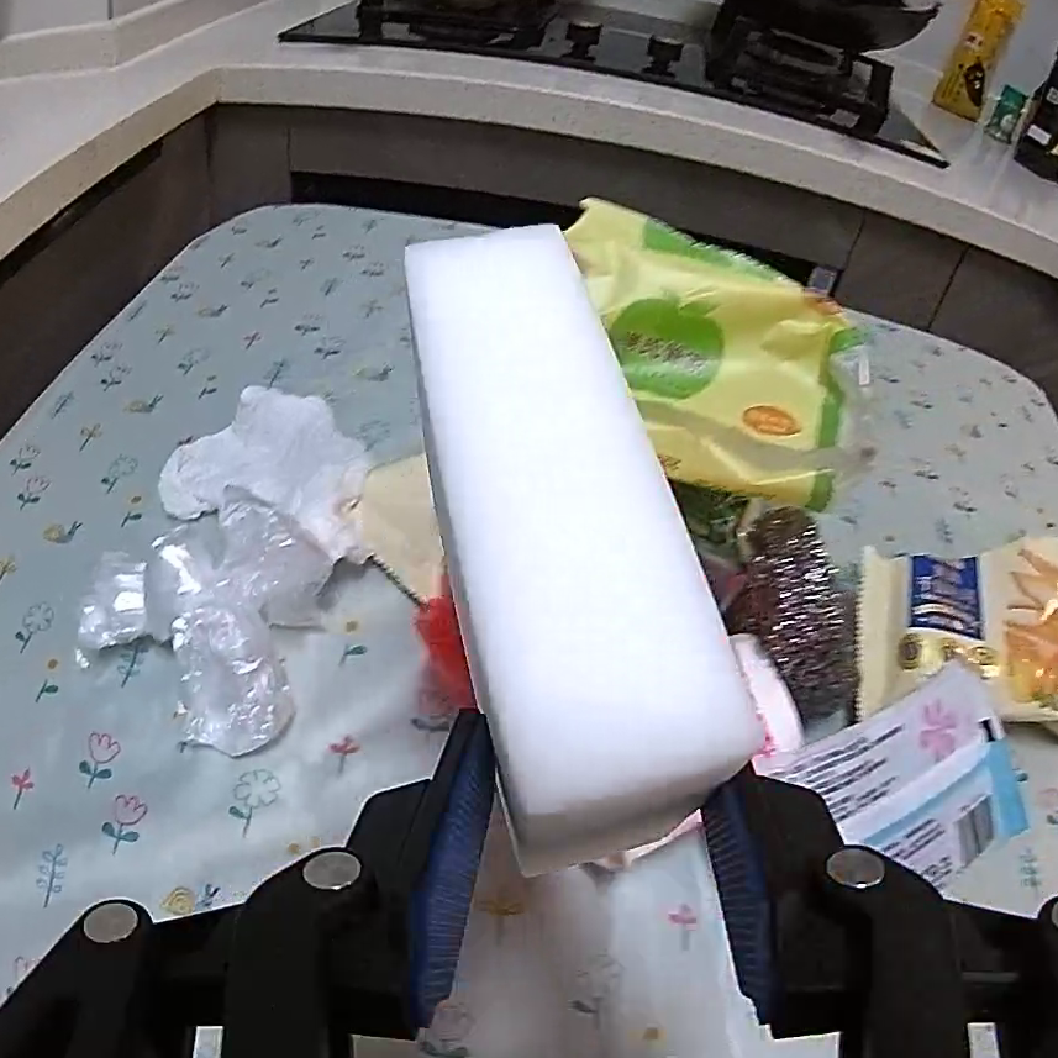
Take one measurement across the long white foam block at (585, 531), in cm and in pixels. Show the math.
Real size ≈ 3.1 cm
Edge pixels: (447, 565), (678, 509)
Size in the image = √((678 − 447)² + (565 − 509)²) = 238 px
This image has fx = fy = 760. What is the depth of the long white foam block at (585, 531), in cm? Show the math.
Depth = focal length × real size / size in the image = 760 × 3.1 / 238 = 9.9 cm
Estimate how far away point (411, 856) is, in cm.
7.7
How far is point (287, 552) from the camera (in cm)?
26.8
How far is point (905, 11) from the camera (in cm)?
67.5
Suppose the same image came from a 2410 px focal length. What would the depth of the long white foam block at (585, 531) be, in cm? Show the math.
Depth = focal length × real size / size in the image = 2410 × 3.1 / 238 = 31.4 cm
